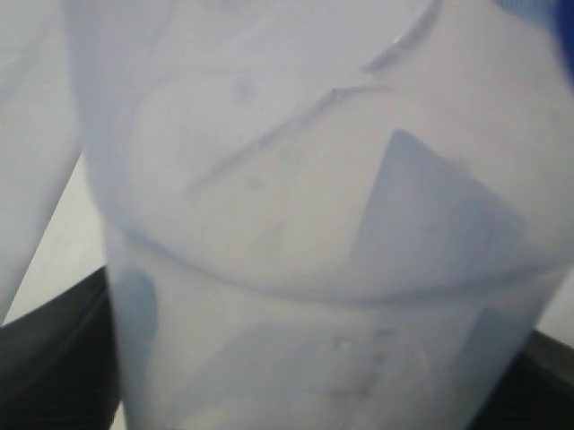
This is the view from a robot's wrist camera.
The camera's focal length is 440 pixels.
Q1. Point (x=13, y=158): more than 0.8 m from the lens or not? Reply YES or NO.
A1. NO

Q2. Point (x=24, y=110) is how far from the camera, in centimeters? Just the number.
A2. 55.8

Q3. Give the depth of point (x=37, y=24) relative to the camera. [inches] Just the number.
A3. 24.1

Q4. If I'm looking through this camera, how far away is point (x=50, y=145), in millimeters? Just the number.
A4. 569

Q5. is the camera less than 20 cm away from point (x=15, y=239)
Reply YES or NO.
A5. NO

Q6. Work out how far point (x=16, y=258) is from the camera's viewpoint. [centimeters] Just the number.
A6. 48.9

